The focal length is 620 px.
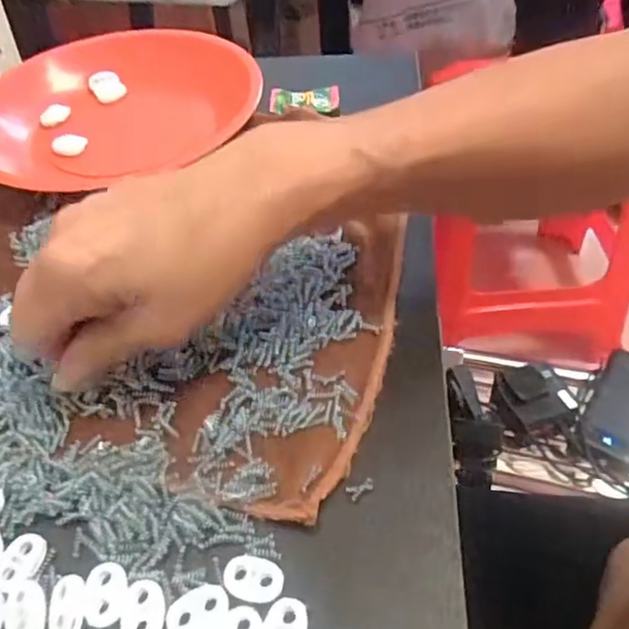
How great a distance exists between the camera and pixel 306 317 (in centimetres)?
30.6

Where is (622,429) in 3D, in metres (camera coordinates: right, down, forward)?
(0.357, 0.133, 0.720)

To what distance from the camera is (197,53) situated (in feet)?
1.533

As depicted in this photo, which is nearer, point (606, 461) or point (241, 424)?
point (241, 424)

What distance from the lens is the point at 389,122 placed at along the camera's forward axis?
253 millimetres

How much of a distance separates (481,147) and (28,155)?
0.303m

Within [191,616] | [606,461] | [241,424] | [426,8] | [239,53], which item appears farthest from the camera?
[426,8]

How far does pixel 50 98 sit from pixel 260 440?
0.328 meters

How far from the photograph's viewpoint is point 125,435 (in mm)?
274

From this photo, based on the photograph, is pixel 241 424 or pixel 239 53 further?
pixel 239 53

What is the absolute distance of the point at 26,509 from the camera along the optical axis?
0.256 metres

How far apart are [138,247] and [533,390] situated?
0.595 m

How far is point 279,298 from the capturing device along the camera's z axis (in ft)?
1.027

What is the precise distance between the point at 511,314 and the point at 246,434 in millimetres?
904

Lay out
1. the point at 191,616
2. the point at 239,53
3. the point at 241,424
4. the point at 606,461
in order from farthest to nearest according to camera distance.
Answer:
1. the point at 606,461
2. the point at 239,53
3. the point at 241,424
4. the point at 191,616

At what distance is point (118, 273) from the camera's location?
9.15 inches

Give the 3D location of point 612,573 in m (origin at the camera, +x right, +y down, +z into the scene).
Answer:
(0.187, 0.162, 0.388)

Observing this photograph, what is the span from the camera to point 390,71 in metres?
0.515

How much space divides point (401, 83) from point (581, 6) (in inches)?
37.52

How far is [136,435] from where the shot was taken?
0.896ft

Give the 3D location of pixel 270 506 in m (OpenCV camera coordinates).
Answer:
(-0.018, 0.076, 0.247)

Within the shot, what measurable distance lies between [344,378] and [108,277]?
4.48 inches

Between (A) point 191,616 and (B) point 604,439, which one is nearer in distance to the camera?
(A) point 191,616
